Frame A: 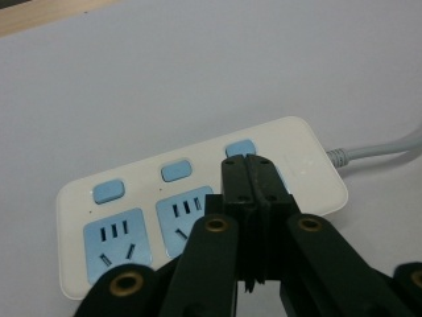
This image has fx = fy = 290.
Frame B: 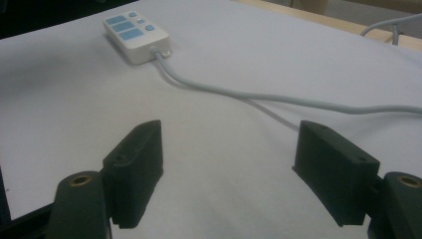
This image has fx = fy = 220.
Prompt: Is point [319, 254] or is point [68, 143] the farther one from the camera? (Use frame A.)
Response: point [68, 143]

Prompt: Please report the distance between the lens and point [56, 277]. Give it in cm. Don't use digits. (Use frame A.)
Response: eighteen centimetres

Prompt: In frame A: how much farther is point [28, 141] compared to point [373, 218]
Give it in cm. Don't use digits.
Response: five centimetres

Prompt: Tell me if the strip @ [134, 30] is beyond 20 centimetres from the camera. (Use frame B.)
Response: yes

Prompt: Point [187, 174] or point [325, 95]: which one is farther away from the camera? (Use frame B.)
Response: point [325, 95]

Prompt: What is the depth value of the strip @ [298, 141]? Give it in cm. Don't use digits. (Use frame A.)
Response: eighteen centimetres

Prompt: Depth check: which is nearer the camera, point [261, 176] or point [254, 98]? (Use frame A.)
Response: point [261, 176]

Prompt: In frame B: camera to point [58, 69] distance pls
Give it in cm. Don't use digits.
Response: thirty-four centimetres

